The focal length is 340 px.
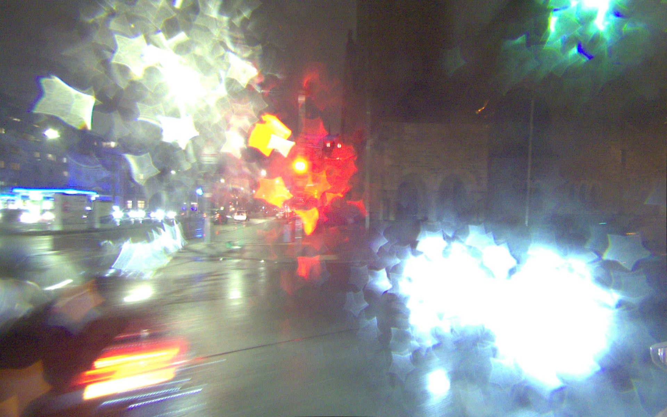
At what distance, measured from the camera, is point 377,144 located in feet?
73.6

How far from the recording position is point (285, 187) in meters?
70.6

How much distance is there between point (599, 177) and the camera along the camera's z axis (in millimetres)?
30822

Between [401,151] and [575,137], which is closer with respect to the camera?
[401,151]

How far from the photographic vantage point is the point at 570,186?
101 ft

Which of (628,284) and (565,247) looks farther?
(565,247)

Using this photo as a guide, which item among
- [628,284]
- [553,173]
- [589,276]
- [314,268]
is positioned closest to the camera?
[589,276]

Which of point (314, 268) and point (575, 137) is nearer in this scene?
point (314, 268)

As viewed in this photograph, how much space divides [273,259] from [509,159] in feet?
86.6

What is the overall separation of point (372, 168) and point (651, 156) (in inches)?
1090

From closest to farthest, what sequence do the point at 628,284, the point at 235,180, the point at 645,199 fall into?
the point at 628,284 < the point at 235,180 < the point at 645,199

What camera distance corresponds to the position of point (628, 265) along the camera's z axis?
387cm

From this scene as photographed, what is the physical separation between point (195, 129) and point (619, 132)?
121 feet

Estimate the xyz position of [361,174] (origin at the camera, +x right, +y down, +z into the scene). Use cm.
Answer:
(216, -302, 2971)

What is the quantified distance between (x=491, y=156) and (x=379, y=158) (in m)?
13.3

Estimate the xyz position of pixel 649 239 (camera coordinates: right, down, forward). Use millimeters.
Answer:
(3941, 346, 4304)

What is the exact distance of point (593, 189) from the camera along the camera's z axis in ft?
102

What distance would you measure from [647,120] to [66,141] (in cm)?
9818

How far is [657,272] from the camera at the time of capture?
3.92m

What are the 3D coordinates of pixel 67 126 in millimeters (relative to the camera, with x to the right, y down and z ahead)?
(-57551, -17413, 73345)

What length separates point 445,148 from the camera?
22.2 metres

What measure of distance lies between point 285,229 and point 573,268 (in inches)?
359

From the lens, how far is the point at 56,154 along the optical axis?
2765 inches
